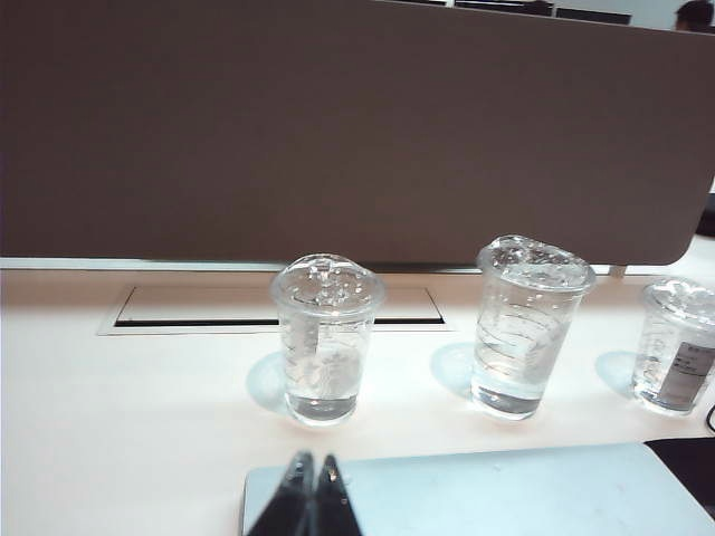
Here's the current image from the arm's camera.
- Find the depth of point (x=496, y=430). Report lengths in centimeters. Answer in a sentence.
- Measured from the camera, point (x=496, y=430) is 45.2 cm away.
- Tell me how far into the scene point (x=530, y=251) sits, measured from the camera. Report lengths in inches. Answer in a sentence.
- In this image, the depth of point (x=530, y=251) is roughly 17.7 in.
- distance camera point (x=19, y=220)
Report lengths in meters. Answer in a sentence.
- Relative to the camera, point (x=19, y=220) sits at a depth of 0.613 m.
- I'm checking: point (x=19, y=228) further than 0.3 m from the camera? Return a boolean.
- True
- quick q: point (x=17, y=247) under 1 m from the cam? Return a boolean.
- True
